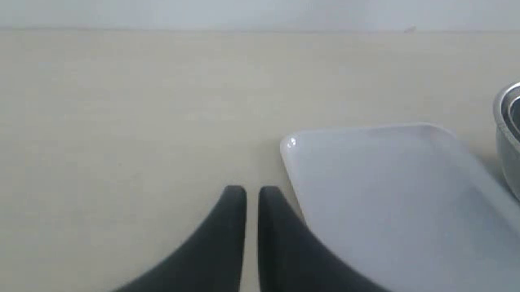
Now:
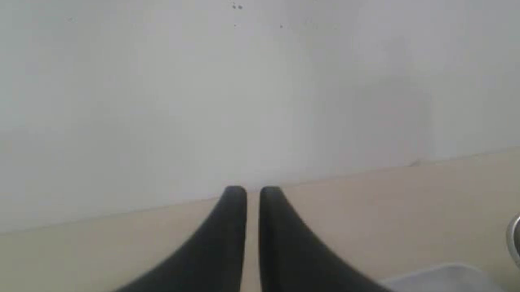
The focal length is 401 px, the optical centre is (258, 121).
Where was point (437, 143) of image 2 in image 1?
[440, 11]
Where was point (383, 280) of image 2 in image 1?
[356, 129]
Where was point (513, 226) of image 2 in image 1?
[503, 95]
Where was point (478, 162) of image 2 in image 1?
[474, 39]
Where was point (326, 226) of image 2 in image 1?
[308, 75]
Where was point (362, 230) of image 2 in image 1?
[344, 84]
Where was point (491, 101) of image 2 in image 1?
out of view
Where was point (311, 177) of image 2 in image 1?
[301, 26]
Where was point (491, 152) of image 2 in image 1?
[490, 31]
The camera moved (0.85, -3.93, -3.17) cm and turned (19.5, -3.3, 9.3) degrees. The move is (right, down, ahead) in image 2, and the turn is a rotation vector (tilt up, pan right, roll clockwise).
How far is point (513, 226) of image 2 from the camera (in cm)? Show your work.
Match in image 1: (503, 95)
Lens distortion: small
Without the rotation = (503, 95) rotated by (-19.5, 3.3, -9.3) degrees = (545, 191)
Parallax in y = 191 - 226 = -35 px
Pixels from centre = 191 - 121 = 70 px
Depth = (focal length · move down - pixels from centre · move ahead) / parallax = (401 · (-3.93) - 70 · (-3.17)) / (-35) = (-1575.93 - (-221.9)) / (-35) = -1354.03 / (-35) = 38.7 cm
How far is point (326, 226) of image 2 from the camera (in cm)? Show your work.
Match in image 1: (308, 75)
Lens distortion: small
Without the rotation = (308, 75) rotated by (-19.5, 3.3, -9.3) degrees = (336, 203)
Parallax in y = 203 - 226 = -23 px
Pixels from centre = 203 - 121 = 82 px
Depth = (focal length · move down - pixels from centre · move ahead) / parallax = (401 · (-3.93) - 82 · (-3.17)) / (-23) = (-1575.93 - (-259.94)) / (-23) = -1315.99 / (-23) = 57.2 cm
